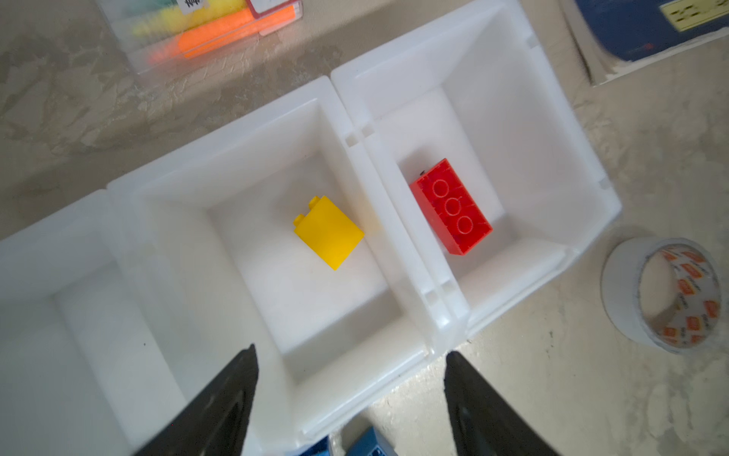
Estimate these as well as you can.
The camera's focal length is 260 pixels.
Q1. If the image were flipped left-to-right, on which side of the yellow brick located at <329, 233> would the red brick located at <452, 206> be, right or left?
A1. left

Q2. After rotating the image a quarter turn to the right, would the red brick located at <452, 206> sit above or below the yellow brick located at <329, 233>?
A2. below

